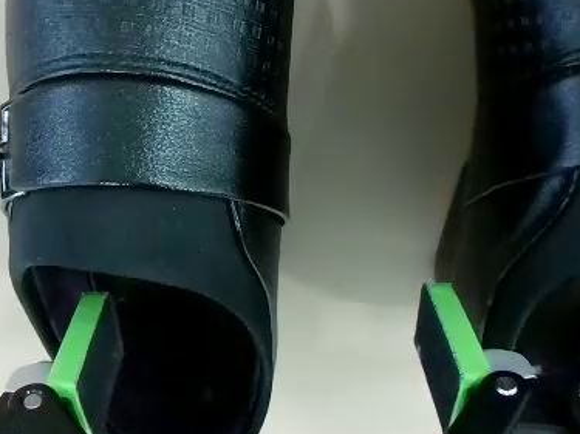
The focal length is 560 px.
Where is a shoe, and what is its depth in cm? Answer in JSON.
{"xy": [141, 152], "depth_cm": 11.3}
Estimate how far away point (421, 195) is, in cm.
21.1
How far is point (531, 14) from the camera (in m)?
0.12
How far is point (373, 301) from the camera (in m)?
0.24
